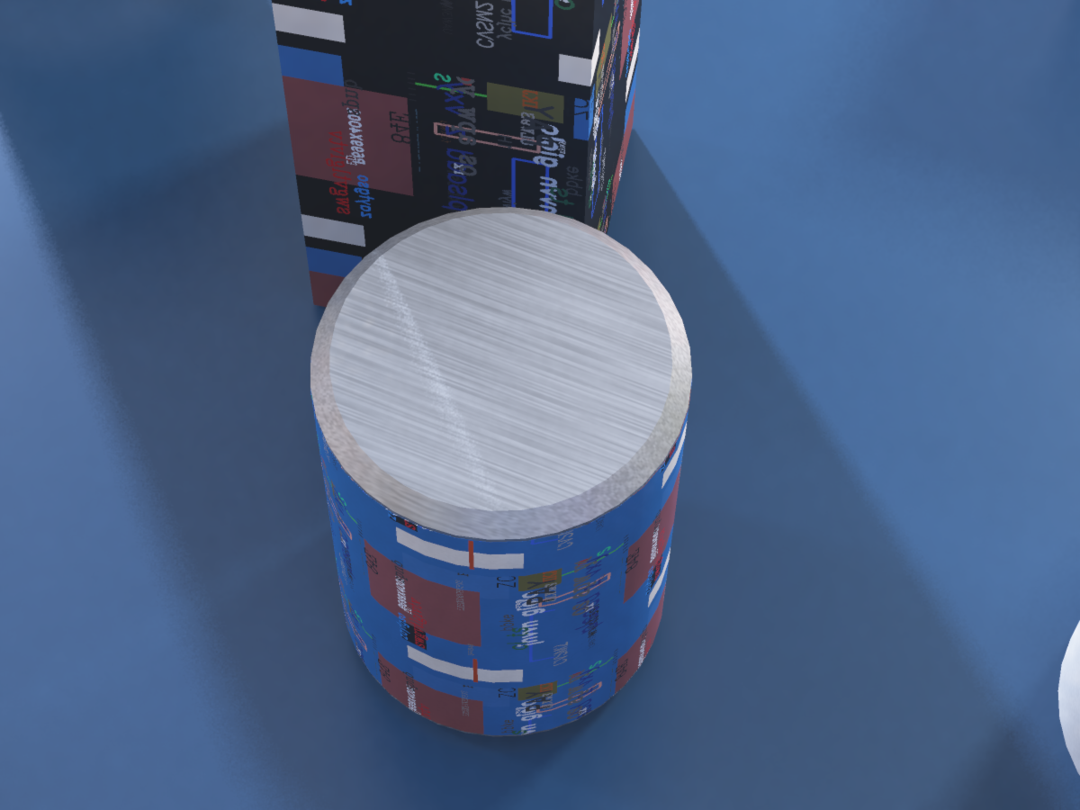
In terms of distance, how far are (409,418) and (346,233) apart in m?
0.116

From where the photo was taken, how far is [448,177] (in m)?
0.545

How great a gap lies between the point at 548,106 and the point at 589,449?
85mm

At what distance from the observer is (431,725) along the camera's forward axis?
0.556 meters

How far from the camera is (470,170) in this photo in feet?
1.775

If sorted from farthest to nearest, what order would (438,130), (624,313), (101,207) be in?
(101,207)
(438,130)
(624,313)

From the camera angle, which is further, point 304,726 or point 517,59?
point 304,726

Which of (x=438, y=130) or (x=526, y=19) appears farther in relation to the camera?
(x=438, y=130)

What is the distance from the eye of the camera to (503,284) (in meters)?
0.483

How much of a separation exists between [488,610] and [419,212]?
0.111m

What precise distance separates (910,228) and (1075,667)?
131 mm

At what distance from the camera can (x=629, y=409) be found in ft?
1.543

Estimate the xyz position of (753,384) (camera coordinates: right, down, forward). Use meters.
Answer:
(0.052, -0.005, 0.599)

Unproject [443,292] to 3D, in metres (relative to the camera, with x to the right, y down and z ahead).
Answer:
(-0.019, -0.022, 0.482)

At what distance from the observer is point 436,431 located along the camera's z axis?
468mm

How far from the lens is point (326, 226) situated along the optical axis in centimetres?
57.4

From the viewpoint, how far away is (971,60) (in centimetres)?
64.6

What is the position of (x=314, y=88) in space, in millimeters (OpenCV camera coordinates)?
(-48, -67, 526)

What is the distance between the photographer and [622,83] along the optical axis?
579 mm

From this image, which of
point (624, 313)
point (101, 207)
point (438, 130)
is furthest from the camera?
point (101, 207)

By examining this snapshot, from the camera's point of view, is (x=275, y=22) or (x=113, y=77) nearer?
(x=275, y=22)

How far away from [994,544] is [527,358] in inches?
6.14

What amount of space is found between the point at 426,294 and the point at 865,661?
0.150 m
